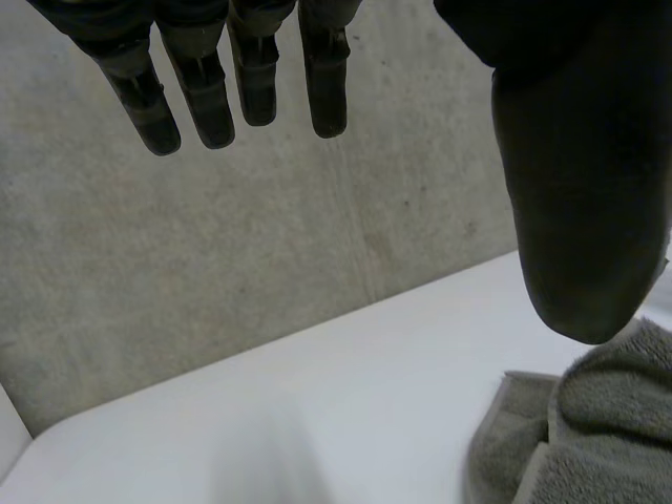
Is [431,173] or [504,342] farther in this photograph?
[431,173]

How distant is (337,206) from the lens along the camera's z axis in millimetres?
675

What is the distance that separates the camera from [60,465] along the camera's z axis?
513 millimetres

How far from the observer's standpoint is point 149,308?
626 millimetres

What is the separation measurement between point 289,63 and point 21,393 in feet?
2.056

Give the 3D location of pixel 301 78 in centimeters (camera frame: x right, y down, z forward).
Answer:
(-5.3, -26.8, 62.0)

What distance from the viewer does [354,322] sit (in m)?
0.673

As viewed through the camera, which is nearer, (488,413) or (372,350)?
(488,413)

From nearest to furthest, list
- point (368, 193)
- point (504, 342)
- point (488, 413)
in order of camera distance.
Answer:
point (488, 413) < point (504, 342) < point (368, 193)

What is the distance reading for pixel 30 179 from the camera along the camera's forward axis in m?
0.552

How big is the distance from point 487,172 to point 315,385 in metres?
0.484

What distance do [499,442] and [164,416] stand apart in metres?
0.430

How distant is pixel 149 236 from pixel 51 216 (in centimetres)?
12.8

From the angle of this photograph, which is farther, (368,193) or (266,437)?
(368,193)

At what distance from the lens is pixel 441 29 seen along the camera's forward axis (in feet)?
2.181

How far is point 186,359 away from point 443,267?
469mm

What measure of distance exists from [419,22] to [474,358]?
52.2 centimetres

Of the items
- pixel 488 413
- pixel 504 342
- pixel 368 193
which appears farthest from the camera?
pixel 368 193

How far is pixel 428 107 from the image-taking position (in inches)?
26.94

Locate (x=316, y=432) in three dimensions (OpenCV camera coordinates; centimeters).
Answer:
(-2.2, 19.2, 44.7)

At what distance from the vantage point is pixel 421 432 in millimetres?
406

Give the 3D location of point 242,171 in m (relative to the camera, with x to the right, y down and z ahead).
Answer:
(-0.144, -0.127, 0.624)

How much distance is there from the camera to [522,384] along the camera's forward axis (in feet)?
1.395
